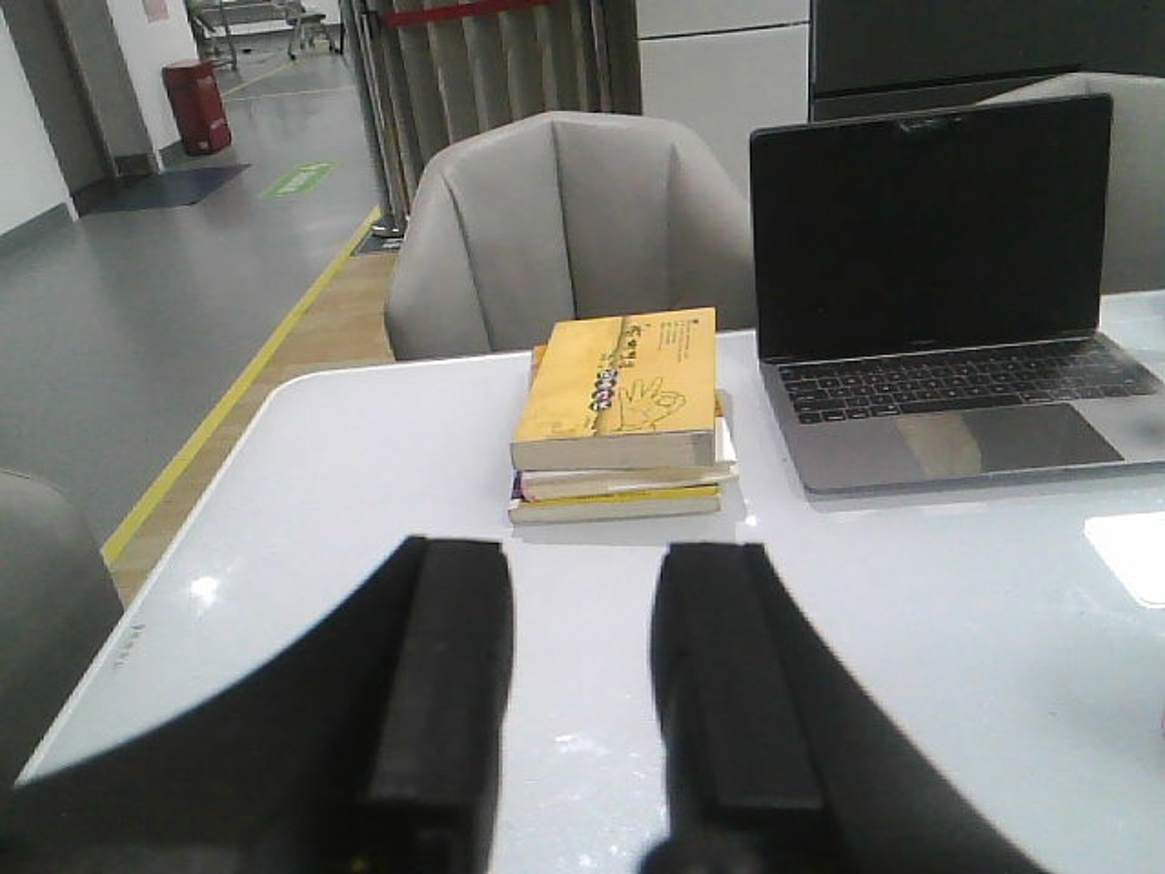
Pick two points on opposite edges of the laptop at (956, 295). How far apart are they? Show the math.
Real span ≈ 29.4 cm
Edges: (760, 319), (1098, 279)
Apparent span = √((1098 − 760)² + (319 − 279)²) = 340 px
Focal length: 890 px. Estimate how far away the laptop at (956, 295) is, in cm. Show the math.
Distance from the camera = focal length × real span / apparent span = 890 × 29.4 / 340 = 77.0 cm
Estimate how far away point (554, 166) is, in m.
1.144
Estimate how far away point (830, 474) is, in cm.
65.1
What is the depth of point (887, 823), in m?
0.067
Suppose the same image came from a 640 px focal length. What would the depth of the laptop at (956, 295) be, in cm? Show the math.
Distance from the camera = focal length × real span / apparent span = 640 × 29.4 / 340 = 55.3 cm
